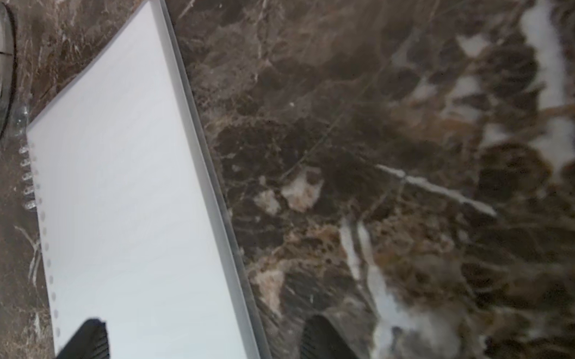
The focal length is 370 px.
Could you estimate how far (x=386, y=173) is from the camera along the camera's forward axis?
0.12m

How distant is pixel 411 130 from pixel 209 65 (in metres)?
0.09

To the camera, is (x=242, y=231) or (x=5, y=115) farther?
(x=5, y=115)

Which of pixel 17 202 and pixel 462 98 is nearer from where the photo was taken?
pixel 462 98

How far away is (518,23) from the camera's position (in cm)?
10.4

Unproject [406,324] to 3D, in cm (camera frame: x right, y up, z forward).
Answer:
(3.2, -3.7, 12.0)

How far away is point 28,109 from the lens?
9.74 inches

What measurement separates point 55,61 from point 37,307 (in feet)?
0.54

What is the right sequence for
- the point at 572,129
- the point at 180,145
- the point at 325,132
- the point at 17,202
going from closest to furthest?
the point at 572,129
the point at 325,132
the point at 180,145
the point at 17,202

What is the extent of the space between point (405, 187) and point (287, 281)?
50mm

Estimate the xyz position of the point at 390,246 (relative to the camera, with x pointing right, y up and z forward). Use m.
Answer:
(0.028, -0.017, 0.121)

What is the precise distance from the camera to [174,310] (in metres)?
0.17

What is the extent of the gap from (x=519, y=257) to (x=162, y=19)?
15.3 cm

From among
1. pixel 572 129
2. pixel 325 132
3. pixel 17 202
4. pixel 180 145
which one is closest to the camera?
pixel 572 129

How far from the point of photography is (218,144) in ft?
0.50

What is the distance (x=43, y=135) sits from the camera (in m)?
0.23

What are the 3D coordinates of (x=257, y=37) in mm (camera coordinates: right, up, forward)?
(-12, 53, 142)

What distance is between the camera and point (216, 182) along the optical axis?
153 millimetres

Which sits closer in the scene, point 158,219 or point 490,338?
point 490,338

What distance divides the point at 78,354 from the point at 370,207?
8.9 centimetres

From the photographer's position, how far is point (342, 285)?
129 millimetres

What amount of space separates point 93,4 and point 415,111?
19.8 cm

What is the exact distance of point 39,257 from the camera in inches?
9.23
